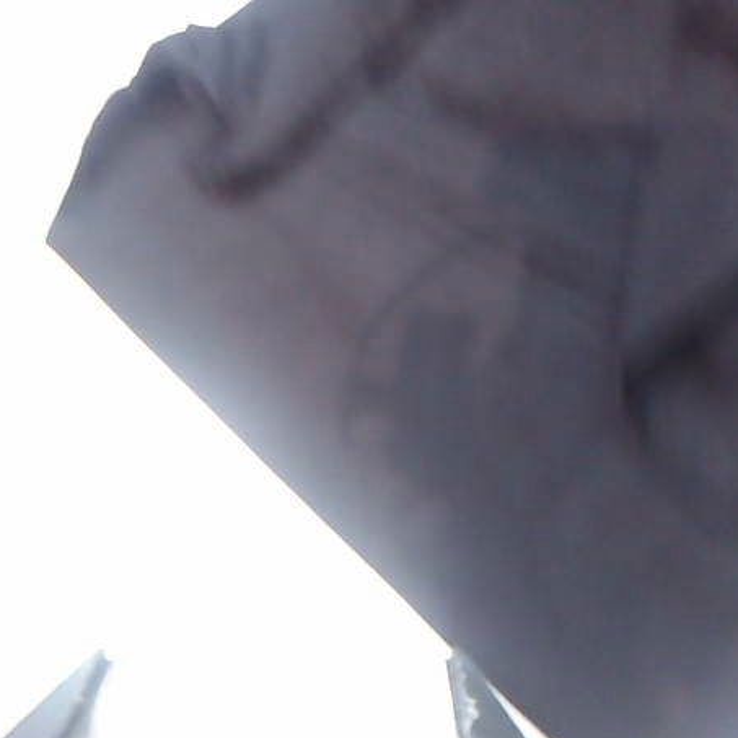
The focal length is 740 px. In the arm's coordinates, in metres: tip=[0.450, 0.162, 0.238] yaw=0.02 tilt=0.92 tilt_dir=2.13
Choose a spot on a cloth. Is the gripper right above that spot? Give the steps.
Cloth: at (505, 375)
Where the gripper would land: (651, 598)
Gap right in the picture ≈ -0.048 m
Gap up in the picture ≈ 0.082 m
Picture right, in the arm's axes = (cos(yaw), sin(yaw)) = (cos(0.02), sin(0.02)) = (1.000, 0.020)
Picture up, in the arm's axes = (-sin(yaw), cos(yaw)) = (-0.020, 1.000)
Move = gap right × picture right + gap up × picture up = -0.048 × (1.000, 0.020) + 0.082 × (-0.020, 1.000) = (-0.050, 0.081) m
New position = tip + move = (0.450, 0.162) + (-0.050, 0.081) = (0.400, 0.243) m
Length of the move = √((-0.050)² + 0.081²) = 0.095 m
Lined up (within 0.02 m)? 0.095 ≥ 0.02, so no
